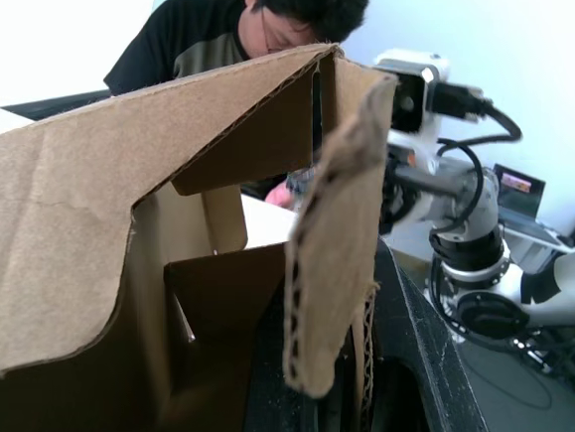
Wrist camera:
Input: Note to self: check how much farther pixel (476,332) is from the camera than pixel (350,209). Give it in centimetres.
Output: About 33 cm
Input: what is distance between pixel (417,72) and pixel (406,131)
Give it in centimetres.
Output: About 4 cm
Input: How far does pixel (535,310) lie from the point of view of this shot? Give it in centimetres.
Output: About 36 cm
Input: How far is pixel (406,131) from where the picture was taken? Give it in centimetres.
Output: About 24 cm
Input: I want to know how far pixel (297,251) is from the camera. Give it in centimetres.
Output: About 7 cm
